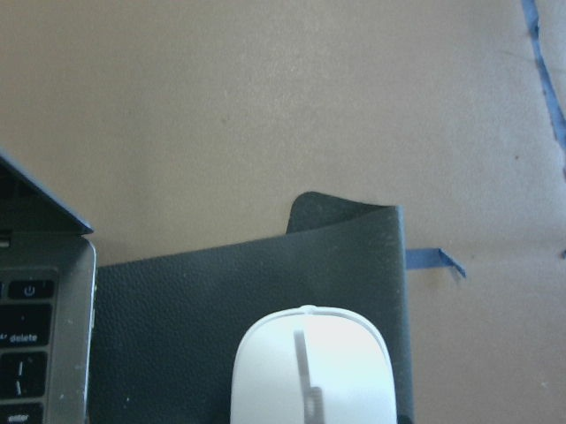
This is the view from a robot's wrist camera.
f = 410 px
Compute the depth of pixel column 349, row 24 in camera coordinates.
9.2 inches
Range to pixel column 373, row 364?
5.6 inches
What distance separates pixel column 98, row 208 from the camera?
7.4 inches
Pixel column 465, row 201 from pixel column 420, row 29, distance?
4.2 inches
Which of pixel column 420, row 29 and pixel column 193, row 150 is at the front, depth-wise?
pixel column 193, row 150
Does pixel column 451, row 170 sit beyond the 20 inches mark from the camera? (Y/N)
N
